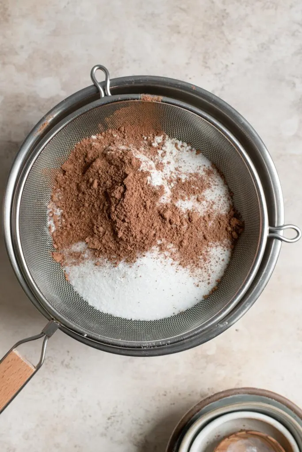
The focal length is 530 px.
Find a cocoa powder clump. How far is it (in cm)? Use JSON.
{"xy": [132, 205], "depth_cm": 39.4}
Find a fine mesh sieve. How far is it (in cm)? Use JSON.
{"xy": [41, 239], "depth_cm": 43.7}
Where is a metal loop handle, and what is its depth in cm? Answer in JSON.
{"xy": [98, 83], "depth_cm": 40.9}
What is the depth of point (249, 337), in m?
0.47
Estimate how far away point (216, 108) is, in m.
0.41
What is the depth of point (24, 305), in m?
0.47
